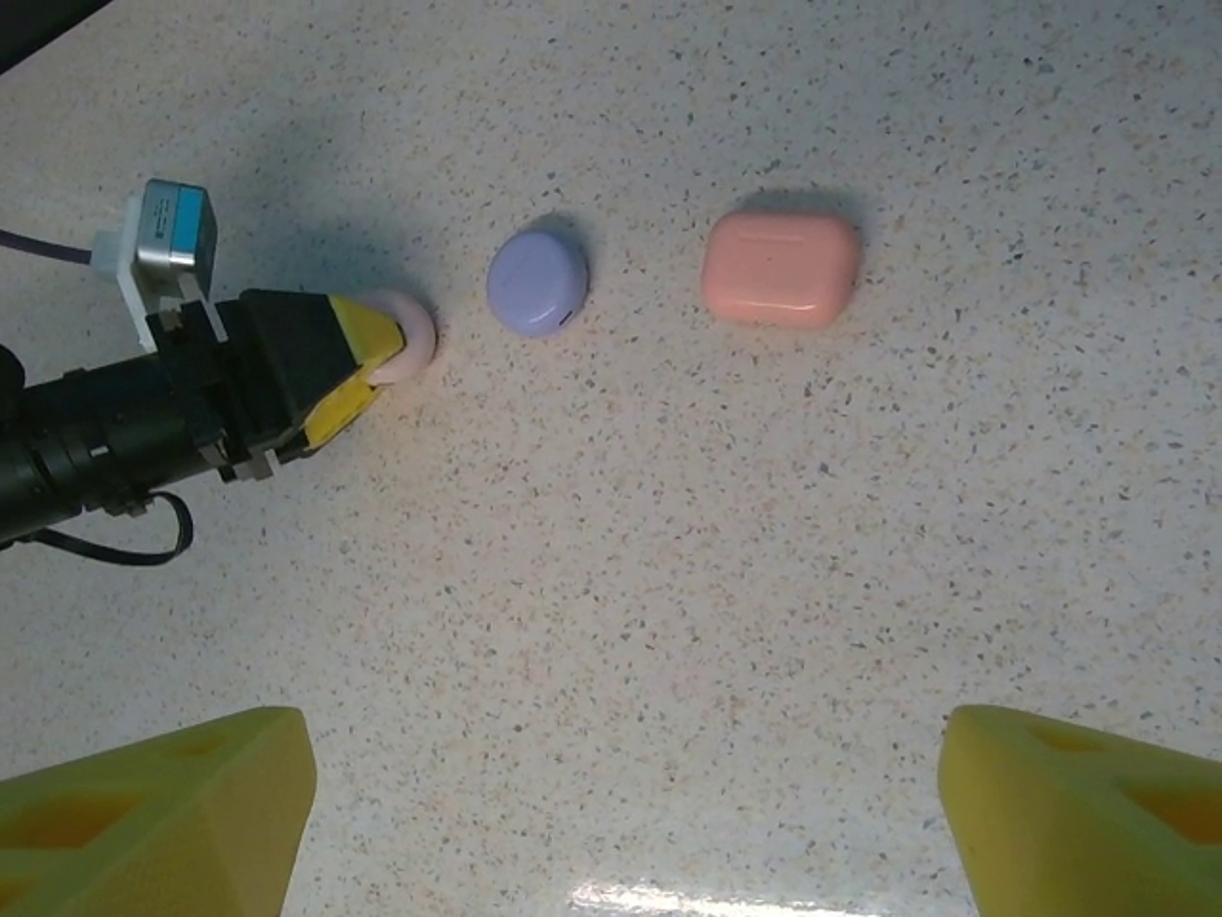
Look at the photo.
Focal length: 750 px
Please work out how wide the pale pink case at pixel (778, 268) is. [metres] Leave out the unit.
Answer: 0.06
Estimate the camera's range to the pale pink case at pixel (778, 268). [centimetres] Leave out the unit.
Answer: 28
